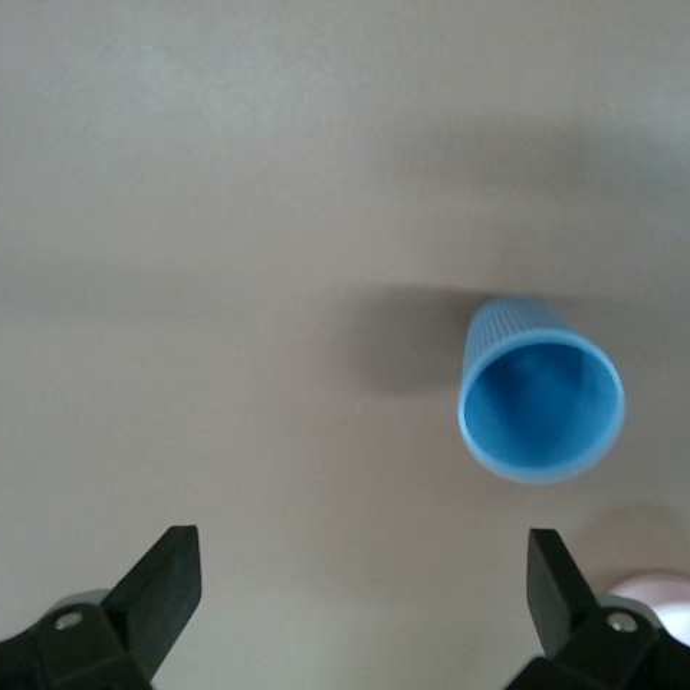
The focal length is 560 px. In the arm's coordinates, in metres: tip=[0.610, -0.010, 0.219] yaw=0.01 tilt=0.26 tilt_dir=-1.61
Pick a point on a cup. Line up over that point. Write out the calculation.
Cup: at (542, 394)
Where the gripper would land: (386, 329)
Error right in the picture ~ 0.102 m
Error up in the picture ~ -0.039 m
Picture right, in the arm's axes = (cos(yaw), sin(yaw)) = (cos(0.01), sin(0.01)) = (1.000, 0.010)
Picture up, in the arm's axes = (-sin(yaw), cos(yaw)) = (-0.010, 1.000)
Move = error right * picture right + error up * picture up = 0.102 * (1.000, 0.010) + (-0.039) * (-0.010, 1.000) = (0.102, -0.038) m
New position = tip + move = (0.610, -0.010) + (0.102, -0.038) = (0.712, -0.048) m
Distance to move = sqrt(0.102**2 + (-0.038)**2) = 0.109 m
Lined up to begin with (within 0.02 m)? 0.109 >= 0.02, so no
